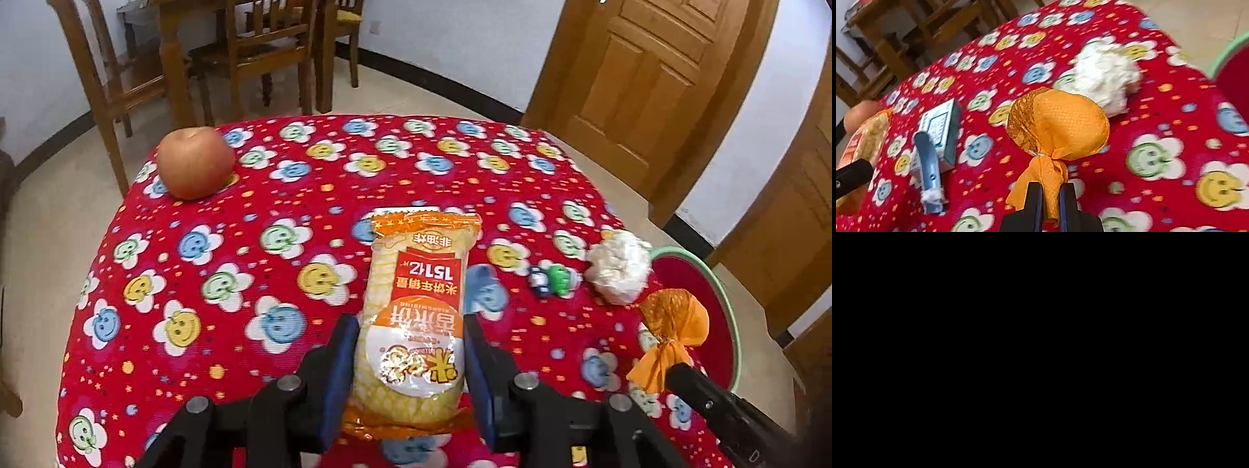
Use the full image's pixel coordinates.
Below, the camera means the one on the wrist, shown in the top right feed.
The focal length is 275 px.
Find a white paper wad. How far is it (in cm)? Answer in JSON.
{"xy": [1106, 78], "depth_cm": 19.2}
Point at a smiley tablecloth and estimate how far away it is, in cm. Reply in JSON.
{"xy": [1170, 171], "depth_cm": 16.6}
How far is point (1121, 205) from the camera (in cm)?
16.5
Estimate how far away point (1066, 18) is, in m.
0.373
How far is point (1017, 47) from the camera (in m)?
0.367
